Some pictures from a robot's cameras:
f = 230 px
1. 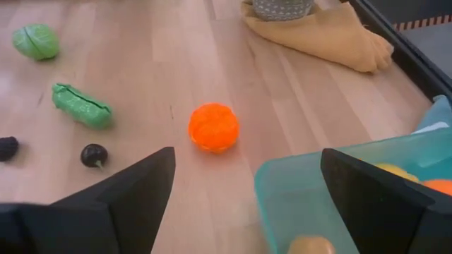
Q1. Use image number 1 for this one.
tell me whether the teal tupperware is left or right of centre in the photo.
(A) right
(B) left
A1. A

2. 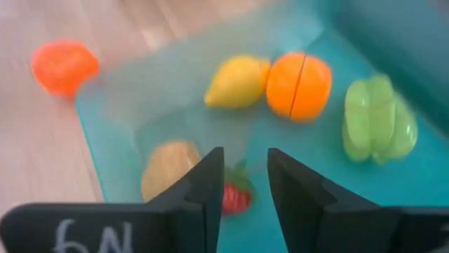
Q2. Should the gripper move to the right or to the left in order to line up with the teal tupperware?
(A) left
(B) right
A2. B

